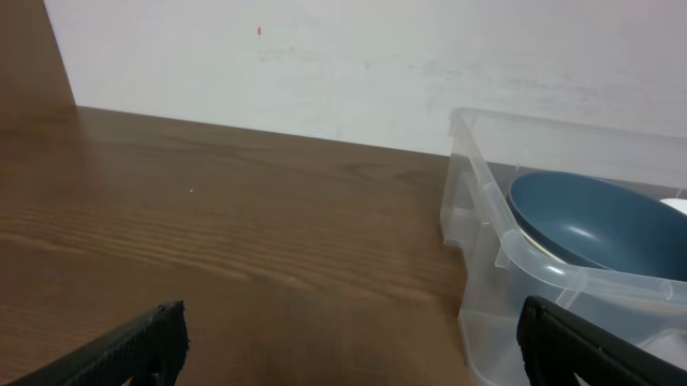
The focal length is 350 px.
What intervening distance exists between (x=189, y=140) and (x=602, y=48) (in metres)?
0.640

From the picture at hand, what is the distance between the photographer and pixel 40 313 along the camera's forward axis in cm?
27.0

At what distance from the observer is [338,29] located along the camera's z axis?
528 mm

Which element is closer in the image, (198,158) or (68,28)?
(198,158)

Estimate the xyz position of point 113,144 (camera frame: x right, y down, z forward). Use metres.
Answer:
(-0.356, -0.076, 0.526)

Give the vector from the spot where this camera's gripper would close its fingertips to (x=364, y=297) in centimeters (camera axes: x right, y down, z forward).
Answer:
(1.7, 6.2, 22.5)

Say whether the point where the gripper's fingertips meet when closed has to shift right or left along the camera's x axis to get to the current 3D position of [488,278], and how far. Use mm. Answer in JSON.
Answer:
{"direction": "right", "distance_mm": 96}

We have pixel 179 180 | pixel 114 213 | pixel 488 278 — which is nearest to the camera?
pixel 488 278

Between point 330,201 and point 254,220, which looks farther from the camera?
point 330,201

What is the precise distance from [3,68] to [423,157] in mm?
655

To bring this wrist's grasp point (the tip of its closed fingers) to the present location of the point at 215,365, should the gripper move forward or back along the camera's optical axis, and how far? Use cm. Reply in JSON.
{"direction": "forward", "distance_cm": 15.6}

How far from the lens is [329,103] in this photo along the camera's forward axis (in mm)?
589

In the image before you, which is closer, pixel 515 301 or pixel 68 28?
pixel 515 301

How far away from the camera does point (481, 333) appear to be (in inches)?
9.73

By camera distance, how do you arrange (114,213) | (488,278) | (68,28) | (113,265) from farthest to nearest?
(68,28) > (114,213) > (113,265) > (488,278)

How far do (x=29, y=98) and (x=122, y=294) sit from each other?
0.478 meters

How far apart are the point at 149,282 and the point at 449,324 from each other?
0.878 feet

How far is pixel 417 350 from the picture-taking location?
0.278m

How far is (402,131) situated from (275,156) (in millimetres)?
218

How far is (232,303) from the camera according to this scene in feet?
0.981

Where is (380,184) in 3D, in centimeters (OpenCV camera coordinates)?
(4.9, -1.3, 50.4)

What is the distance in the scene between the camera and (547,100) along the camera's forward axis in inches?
21.40

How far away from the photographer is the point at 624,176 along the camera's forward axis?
1.344 feet

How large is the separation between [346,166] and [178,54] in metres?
0.339

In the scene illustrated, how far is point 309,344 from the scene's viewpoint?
27.4 centimetres

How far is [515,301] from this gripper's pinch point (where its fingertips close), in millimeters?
153

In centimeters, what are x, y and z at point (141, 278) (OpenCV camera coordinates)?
(-18.5, 7.6, 31.1)
